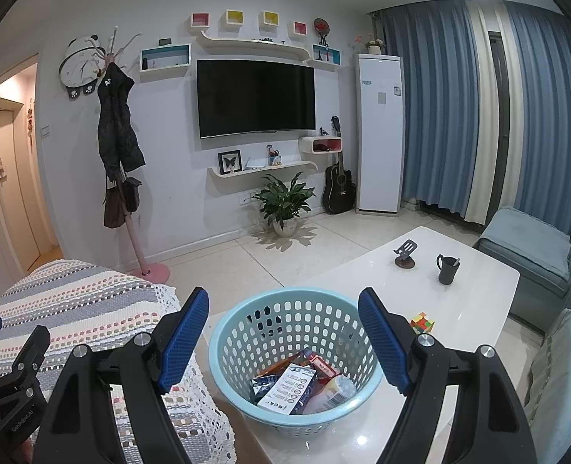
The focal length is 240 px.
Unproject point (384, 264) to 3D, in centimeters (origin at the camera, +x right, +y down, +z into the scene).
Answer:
(41.4, 13.7, 92.5)

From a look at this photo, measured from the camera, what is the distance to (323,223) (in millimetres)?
2293

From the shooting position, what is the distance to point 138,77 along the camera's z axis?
3.880 ft

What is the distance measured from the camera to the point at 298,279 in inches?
59.99

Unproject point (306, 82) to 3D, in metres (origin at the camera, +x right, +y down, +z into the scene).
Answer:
(0.189, -1.371, 1.861)

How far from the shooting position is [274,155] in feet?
6.601

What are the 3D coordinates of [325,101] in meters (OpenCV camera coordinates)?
(0.403, -1.315, 2.123)

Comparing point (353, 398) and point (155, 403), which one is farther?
point (353, 398)

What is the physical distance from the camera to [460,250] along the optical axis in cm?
95.1

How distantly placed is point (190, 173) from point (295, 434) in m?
1.768

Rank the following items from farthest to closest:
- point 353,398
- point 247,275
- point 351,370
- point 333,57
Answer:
1. point 333,57
2. point 247,275
3. point 351,370
4. point 353,398

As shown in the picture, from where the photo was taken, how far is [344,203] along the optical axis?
2527 mm

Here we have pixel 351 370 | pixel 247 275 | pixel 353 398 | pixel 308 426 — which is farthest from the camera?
pixel 247 275

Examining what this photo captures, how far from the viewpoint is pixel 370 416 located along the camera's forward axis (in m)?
0.370

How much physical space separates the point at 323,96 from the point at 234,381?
7.954 feet

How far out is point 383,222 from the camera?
2269mm

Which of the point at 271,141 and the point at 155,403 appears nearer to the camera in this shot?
the point at 155,403

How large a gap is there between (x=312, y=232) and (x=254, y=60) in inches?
62.37

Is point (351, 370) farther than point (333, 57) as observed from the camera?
No

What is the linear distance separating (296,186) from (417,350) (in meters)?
1.875

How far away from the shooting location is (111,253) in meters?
1.509

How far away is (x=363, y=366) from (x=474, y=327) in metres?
0.527

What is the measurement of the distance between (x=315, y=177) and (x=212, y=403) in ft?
7.541
